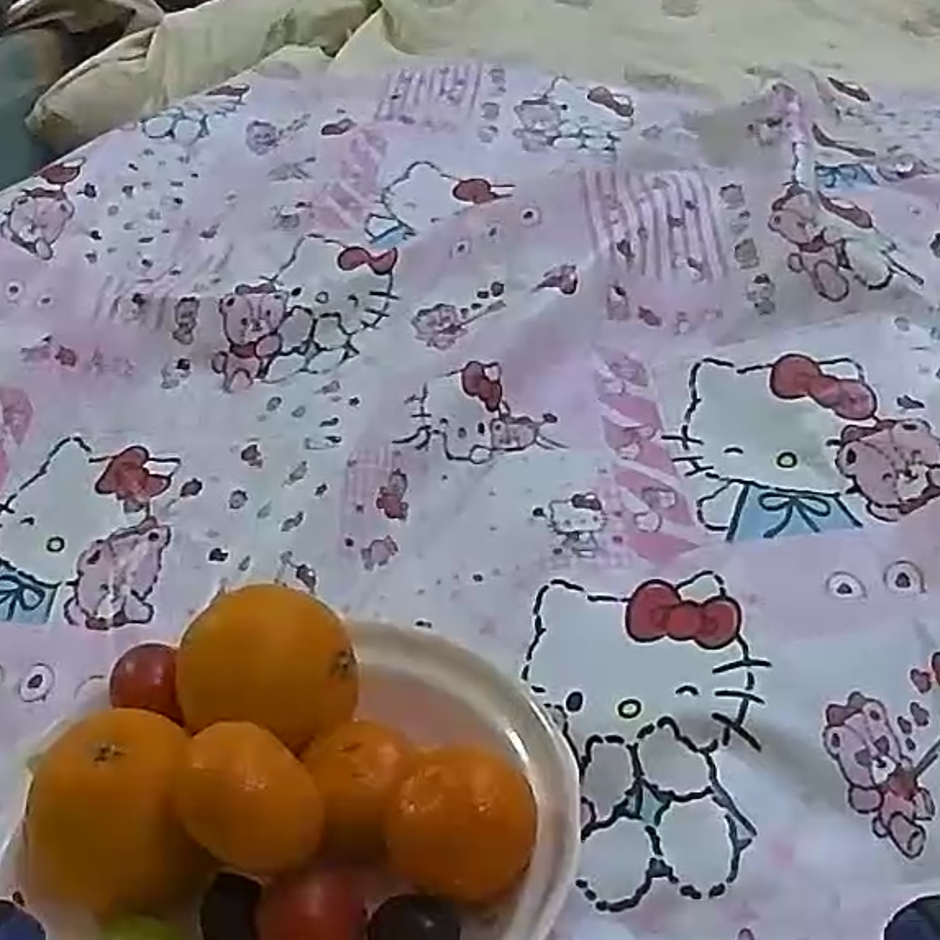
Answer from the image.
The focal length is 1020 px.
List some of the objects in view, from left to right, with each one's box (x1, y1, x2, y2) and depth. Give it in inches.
1. orange fruit: [25, 709, 203, 915]; 10.7 in
2. red fruit: [108, 643, 184, 727]; 12.7 in
3. orange fruit: [172, 720, 325, 876]; 10.3 in
4. orange fruit: [176, 584, 358, 753]; 12.1 in
5. orange fruit: [302, 719, 412, 861]; 11.6 in
6. orange fruit: [384, 746, 538, 906]; 10.4 in

